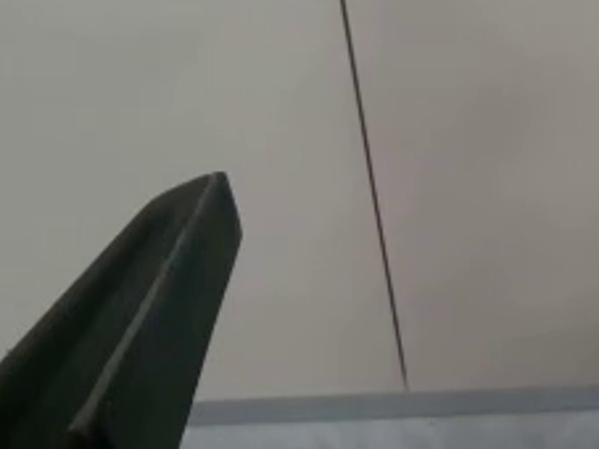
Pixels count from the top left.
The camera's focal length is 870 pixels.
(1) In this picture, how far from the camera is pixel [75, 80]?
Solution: 22.1 in.
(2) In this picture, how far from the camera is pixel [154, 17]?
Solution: 20.6 in.
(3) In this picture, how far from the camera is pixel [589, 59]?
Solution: 19.7 in.
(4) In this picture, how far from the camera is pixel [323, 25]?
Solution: 20.1 in.
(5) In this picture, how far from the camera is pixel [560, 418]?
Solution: 32.1 in.
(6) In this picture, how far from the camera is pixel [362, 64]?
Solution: 20.7 in.
